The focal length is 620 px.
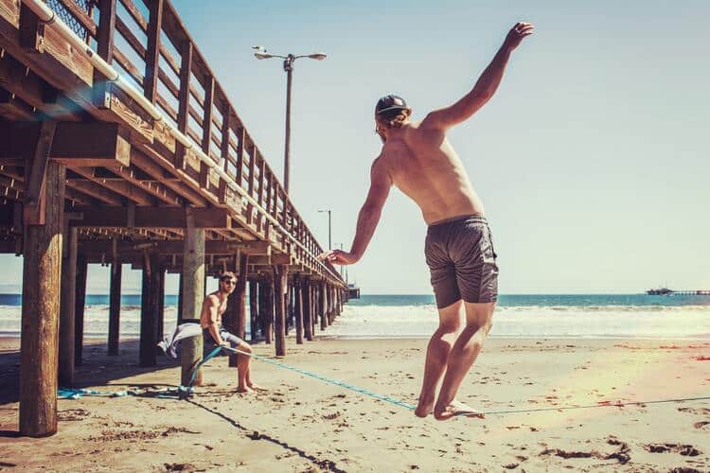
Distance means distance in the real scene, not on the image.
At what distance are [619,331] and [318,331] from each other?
607 inches

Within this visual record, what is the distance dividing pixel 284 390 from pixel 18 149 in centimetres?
550

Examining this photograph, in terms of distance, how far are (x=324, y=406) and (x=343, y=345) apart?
12302 millimetres

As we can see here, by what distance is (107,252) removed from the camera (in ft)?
42.3

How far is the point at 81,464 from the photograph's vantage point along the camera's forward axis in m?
5.17

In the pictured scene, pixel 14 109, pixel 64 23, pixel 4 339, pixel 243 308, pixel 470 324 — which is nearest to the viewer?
pixel 470 324

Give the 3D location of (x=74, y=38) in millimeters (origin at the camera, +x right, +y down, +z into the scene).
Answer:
(-1818, -1285, 3992)

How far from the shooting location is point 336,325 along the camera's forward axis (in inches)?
1543

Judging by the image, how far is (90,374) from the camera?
38.4 feet

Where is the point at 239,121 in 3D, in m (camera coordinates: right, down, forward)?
(-1.73, -1.72, 9.20)

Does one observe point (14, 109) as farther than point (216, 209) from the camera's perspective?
No

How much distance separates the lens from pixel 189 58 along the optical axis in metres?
6.70

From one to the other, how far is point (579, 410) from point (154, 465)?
540cm

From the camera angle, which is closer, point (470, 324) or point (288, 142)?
point (470, 324)

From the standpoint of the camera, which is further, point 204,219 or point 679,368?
point 679,368

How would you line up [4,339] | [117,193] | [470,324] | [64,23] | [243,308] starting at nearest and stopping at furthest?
[470,324], [64,23], [117,193], [243,308], [4,339]

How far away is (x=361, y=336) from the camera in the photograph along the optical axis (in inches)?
1093

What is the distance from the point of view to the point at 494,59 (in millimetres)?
2865

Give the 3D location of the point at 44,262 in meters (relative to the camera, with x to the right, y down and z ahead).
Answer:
(-2.84, 0.24, 5.64)

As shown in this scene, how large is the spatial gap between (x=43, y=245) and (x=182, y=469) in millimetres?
2397

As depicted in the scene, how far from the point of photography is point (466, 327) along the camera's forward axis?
3.16 meters

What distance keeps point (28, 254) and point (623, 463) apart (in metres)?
5.68

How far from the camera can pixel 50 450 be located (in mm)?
5500
